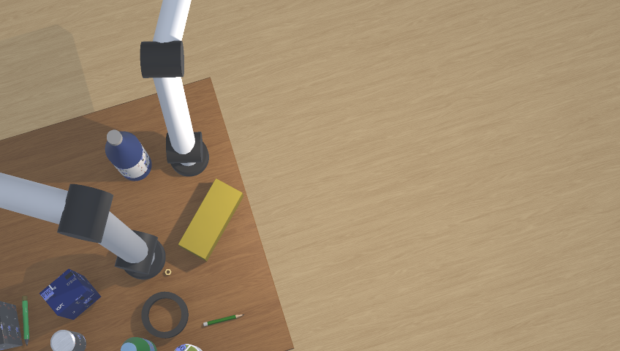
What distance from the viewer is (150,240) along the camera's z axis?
7.860 feet

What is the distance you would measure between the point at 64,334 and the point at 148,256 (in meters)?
0.242

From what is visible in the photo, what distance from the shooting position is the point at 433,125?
10.797ft

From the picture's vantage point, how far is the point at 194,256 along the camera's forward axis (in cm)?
253.6

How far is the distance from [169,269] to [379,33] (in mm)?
1164

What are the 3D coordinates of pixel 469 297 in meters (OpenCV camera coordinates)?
(0.457, 0.352, 3.199)

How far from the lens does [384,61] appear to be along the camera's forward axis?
10.909 ft

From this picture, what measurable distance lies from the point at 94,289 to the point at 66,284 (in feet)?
0.543

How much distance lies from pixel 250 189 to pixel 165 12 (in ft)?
3.965

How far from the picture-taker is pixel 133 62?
3.318m

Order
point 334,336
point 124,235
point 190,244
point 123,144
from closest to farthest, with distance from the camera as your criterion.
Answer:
point 124,235 → point 123,144 → point 190,244 → point 334,336

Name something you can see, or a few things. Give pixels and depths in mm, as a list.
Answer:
- pencil (221, 319): 2502 mm

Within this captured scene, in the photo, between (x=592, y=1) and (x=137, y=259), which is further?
(x=592, y=1)

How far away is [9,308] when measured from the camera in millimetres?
2445

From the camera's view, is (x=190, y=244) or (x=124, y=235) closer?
(x=124, y=235)

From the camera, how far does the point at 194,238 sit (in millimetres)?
2490

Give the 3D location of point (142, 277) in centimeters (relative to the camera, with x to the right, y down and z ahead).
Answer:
(-37.6, 22.8, 249.3)

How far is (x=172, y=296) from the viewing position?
2.495 m
